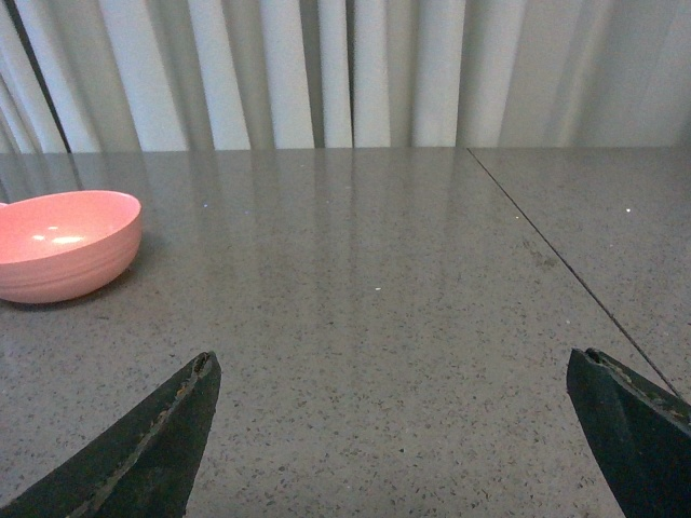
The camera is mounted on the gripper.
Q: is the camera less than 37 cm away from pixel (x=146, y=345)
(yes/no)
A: Yes
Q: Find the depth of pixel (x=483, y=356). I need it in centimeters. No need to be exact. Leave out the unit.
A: 28
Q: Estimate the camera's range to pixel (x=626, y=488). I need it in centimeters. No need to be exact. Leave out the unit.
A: 8
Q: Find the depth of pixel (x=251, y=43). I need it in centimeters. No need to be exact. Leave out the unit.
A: 65
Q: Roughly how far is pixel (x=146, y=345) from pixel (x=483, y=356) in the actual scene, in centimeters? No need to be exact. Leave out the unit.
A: 23
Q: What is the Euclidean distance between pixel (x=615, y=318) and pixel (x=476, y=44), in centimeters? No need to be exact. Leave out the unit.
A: 51
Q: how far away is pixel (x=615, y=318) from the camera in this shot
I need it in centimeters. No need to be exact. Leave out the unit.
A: 31
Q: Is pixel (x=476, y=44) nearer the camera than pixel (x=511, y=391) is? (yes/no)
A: No
